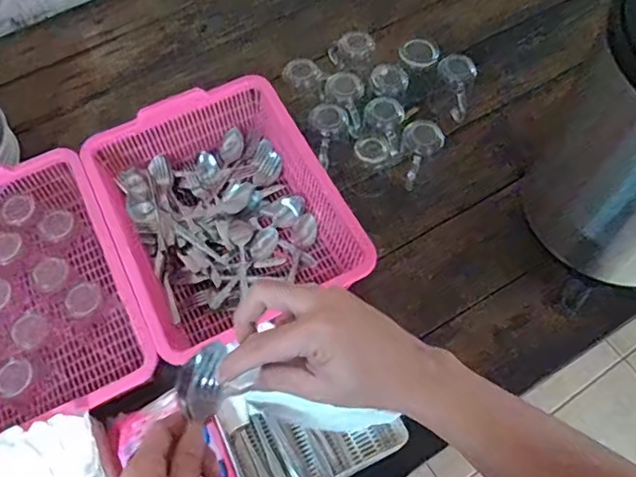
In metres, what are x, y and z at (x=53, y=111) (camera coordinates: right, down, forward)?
(-0.495, -0.238, 1.033)

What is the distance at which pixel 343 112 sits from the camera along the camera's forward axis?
92.2 centimetres

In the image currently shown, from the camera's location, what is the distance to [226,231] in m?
0.853

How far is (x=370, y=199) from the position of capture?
0.895 meters

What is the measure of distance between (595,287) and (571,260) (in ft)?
0.186

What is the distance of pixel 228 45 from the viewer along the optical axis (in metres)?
1.113

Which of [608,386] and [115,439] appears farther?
[608,386]

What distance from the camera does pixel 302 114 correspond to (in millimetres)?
945

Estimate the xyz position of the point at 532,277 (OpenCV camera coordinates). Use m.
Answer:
(0.306, 0.056, 0.807)

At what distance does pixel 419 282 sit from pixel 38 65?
846 mm

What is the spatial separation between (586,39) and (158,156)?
2.407 feet

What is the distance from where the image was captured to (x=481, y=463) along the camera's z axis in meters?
0.404

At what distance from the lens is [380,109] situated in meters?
0.883

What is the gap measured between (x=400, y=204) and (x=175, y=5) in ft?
2.122

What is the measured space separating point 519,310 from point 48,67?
0.972m

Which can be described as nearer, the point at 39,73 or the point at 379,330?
the point at 379,330

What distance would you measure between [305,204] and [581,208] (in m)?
0.384

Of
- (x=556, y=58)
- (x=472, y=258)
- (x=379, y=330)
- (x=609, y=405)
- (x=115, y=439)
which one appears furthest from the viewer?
(x=609, y=405)

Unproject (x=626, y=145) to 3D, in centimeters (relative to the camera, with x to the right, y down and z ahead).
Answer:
(32.0, -9.6, 58.9)

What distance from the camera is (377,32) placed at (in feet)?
3.547

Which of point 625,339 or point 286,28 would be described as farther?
point 625,339

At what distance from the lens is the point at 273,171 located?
892mm

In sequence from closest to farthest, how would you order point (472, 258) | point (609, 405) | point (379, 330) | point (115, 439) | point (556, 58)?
point (379, 330) → point (115, 439) → point (472, 258) → point (556, 58) → point (609, 405)
